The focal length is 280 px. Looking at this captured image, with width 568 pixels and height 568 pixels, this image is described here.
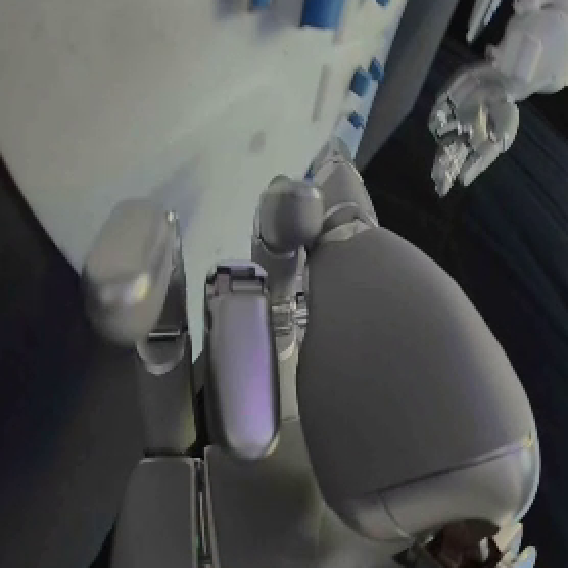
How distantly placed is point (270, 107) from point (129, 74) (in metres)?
0.11

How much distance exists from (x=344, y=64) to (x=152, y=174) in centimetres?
19.9

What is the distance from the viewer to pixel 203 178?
0.17m

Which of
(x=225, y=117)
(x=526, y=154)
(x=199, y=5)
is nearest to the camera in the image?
(x=199, y=5)

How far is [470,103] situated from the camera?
26.0 cm

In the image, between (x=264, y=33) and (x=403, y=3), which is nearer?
(x=264, y=33)

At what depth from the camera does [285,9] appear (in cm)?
11.8

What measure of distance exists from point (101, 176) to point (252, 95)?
10.1 centimetres

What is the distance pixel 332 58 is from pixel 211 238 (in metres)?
0.16

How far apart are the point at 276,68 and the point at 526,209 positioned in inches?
65.76

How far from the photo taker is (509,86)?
222 mm

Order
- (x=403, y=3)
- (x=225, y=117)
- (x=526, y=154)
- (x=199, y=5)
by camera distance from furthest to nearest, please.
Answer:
(x=526, y=154)
(x=403, y=3)
(x=225, y=117)
(x=199, y=5)

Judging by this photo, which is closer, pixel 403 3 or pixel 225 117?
pixel 225 117

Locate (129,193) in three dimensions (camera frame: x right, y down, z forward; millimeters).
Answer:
(-79, -34, 127)

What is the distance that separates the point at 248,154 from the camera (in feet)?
0.65

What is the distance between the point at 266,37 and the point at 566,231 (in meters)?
2.05

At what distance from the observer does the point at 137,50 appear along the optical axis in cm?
8.8

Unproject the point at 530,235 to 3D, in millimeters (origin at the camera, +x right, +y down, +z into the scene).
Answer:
(1296, -181, 1061)

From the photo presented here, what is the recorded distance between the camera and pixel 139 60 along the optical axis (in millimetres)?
91

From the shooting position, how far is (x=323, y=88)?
0.746ft

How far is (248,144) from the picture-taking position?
0.19 meters

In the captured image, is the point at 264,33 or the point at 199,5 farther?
the point at 264,33

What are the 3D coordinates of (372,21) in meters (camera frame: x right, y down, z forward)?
(0.078, -0.208, 0.210)
